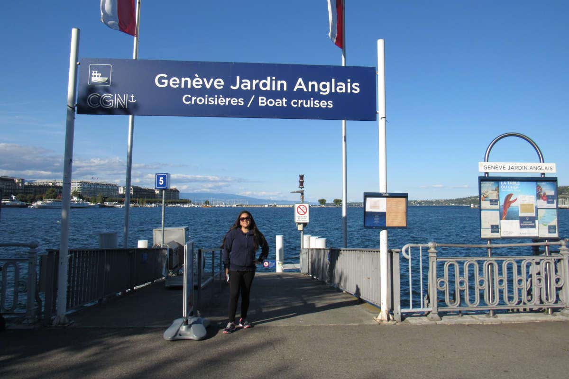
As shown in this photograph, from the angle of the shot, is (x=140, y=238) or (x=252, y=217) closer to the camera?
(x=252, y=217)

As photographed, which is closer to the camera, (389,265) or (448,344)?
(448,344)

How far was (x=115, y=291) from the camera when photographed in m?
8.07

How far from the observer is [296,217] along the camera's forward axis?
17.0 meters

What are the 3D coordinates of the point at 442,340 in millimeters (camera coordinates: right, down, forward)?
(2060, 1973, 5324)

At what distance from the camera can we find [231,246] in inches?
236

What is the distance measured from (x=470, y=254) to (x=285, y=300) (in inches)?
692

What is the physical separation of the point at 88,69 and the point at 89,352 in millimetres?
4388

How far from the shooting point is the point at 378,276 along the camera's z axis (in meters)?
6.75

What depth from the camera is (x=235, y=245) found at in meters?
5.95

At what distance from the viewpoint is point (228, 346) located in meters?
5.05

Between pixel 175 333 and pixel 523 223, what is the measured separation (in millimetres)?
6355

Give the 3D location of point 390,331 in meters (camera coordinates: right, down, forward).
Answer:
(1.47, 1.98, 5.68)

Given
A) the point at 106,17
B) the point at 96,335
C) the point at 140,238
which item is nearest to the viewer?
the point at 96,335

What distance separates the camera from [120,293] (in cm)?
859

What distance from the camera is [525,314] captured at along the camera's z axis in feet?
21.6

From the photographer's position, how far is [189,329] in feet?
17.4

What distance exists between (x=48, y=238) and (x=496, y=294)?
3692 centimetres

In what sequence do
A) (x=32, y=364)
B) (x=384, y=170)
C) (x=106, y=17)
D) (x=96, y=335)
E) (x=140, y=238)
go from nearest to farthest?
(x=32, y=364) < (x=96, y=335) < (x=384, y=170) < (x=106, y=17) < (x=140, y=238)

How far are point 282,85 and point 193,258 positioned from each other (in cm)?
326

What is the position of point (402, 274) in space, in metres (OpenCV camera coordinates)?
(5.28, 3.80, 18.19)

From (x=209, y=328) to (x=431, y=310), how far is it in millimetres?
3354

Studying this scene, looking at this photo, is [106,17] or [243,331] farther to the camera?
[106,17]
